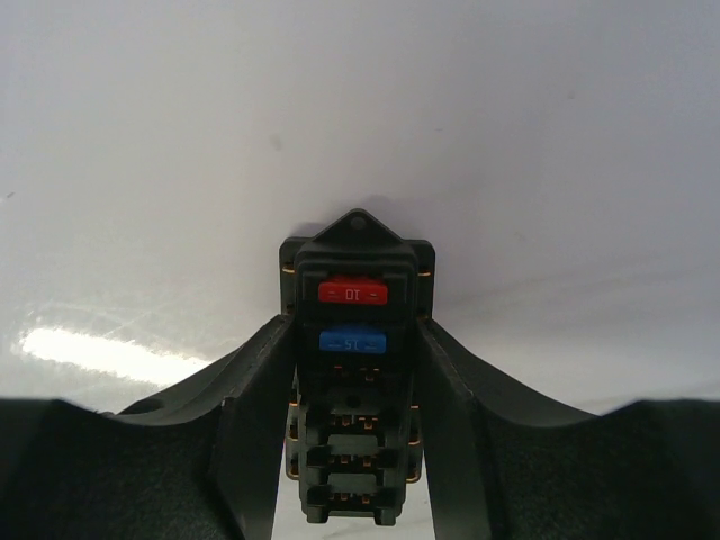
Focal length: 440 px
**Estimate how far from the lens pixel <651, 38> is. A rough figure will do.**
~14 cm

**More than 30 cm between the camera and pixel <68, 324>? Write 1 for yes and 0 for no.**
0

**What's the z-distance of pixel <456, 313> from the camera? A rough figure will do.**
~16 cm

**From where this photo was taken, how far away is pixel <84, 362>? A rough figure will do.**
~17 cm

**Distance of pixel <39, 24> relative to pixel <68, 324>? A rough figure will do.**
~10 cm

